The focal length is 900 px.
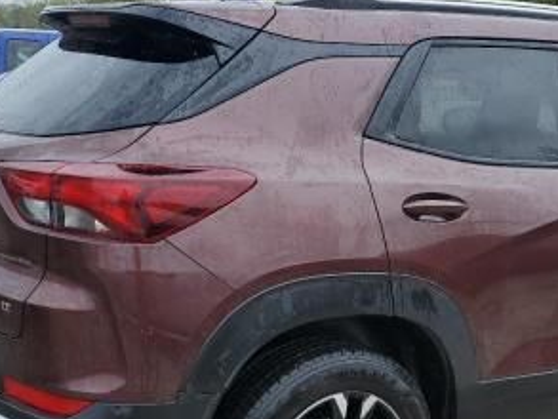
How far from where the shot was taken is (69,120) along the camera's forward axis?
2667 millimetres

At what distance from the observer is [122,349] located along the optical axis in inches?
94.5

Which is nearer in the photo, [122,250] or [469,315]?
[122,250]

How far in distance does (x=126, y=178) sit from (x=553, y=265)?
57.0 inches

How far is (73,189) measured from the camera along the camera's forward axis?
2.41 m

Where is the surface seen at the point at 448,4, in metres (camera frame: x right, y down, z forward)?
(0.58, -0.70, 3.12)

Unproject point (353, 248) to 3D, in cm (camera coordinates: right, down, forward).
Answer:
(22, 11, 260)

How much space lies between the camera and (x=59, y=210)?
2.43 metres

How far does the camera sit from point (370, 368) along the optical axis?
2690mm

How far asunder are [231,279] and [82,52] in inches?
39.1

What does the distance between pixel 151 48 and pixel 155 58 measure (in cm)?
5

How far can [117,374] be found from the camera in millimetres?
2412

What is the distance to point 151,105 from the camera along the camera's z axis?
2585 mm

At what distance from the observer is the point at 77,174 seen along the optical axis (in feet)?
7.89

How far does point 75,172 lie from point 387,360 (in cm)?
108

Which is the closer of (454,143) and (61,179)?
(61,179)

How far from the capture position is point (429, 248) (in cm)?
272

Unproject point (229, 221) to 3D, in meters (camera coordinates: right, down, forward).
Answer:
(-0.13, 0.04, 2.46)

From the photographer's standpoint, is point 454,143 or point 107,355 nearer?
point 107,355

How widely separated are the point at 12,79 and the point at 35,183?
95 cm

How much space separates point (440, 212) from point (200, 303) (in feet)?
2.68
